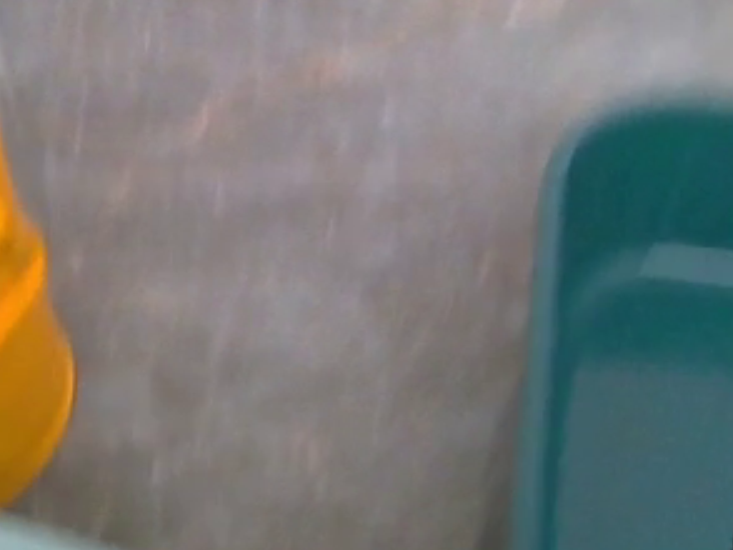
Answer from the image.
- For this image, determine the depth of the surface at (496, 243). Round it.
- approximately 0.35 m
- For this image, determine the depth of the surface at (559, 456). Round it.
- approximately 0.29 m
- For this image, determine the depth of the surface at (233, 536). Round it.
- approximately 0.28 m
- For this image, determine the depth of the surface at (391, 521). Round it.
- approximately 0.28 m
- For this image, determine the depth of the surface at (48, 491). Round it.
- approximately 0.28 m
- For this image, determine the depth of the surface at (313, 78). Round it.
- approximately 0.41 m
